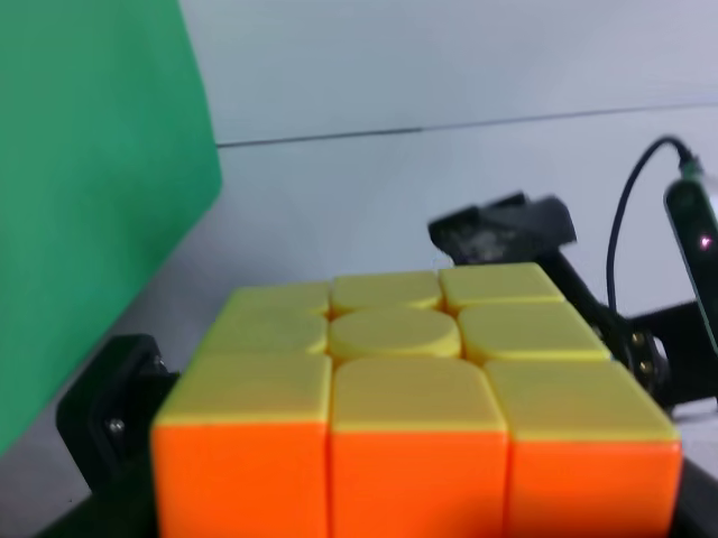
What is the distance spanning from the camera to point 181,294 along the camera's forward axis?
706 millimetres

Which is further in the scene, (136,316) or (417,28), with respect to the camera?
(136,316)

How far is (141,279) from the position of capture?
21.94 inches

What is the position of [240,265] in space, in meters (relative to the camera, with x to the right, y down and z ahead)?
(-0.118, 0.000, 0.689)

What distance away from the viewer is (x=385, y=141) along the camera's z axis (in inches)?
24.27

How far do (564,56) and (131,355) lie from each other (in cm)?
41.2

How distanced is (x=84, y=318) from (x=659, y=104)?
0.488 metres

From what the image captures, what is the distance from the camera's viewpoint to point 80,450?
443mm

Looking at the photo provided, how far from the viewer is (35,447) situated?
2.228 feet

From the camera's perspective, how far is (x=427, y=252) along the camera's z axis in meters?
0.669

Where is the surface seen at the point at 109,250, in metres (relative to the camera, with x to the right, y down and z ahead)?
(-0.185, -0.011, 0.511)

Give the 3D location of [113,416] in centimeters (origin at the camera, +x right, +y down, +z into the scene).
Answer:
(-16.1, 10.0, 45.6)

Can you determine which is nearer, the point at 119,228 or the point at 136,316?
the point at 119,228

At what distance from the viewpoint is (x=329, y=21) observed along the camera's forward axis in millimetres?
572

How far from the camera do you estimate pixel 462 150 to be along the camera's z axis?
61.4 centimetres

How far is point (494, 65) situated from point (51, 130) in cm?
34.8

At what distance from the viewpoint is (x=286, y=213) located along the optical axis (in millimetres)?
661

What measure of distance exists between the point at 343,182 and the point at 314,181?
0.091ft

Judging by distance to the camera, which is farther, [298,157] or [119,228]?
[298,157]

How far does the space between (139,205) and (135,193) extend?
0.035 feet

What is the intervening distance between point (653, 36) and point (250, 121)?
34.5 centimetres
